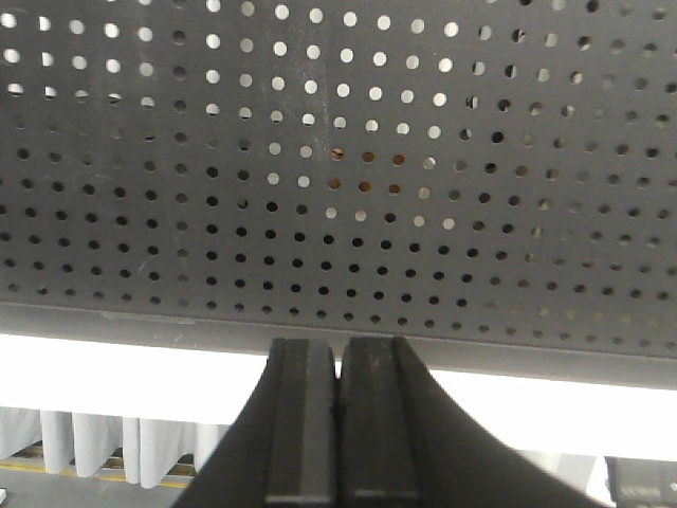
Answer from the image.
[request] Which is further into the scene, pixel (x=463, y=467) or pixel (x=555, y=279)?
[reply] Pixel (x=555, y=279).
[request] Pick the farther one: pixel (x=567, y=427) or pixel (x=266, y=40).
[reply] Pixel (x=567, y=427).
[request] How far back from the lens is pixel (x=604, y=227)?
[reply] 285 millimeters.
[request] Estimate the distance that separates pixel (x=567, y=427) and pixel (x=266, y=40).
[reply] 271 millimeters.
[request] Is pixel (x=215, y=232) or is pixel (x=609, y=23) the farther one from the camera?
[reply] Pixel (x=215, y=232).
